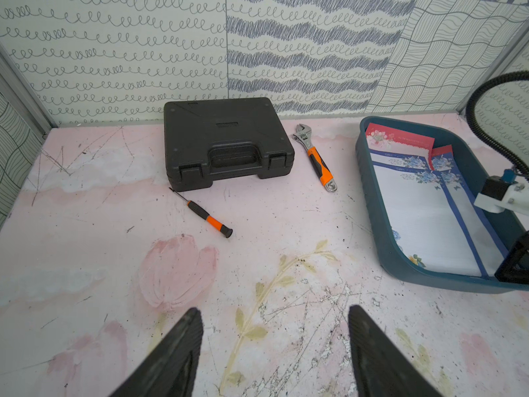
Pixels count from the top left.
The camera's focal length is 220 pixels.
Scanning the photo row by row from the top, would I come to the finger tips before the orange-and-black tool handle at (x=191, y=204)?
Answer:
No.
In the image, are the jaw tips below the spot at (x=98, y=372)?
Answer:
No.
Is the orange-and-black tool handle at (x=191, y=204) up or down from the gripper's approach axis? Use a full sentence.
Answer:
To aim directly at the orange-and-black tool handle at (x=191, y=204), the end effector must shift, in its own frame, down.
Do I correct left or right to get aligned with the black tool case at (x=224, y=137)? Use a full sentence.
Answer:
To center on the black tool case, the arm must translate left.
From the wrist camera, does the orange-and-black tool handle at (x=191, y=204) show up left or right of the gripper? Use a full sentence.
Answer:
With the gripper as reference, the orange-and-black tool handle at (x=191, y=204) sits to the left.
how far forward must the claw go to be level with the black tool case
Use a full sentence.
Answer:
In the pointing direction, the distance still to close between the jaws and the black tool case is 351 millimetres.
